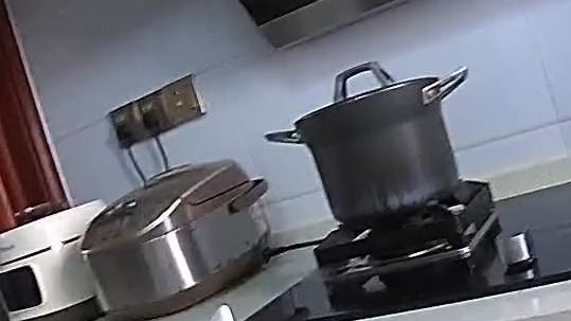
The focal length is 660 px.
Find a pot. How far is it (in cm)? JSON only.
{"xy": [380, 147], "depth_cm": 79.6}
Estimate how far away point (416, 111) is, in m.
0.787
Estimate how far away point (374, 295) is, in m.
0.740
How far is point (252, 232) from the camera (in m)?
1.167
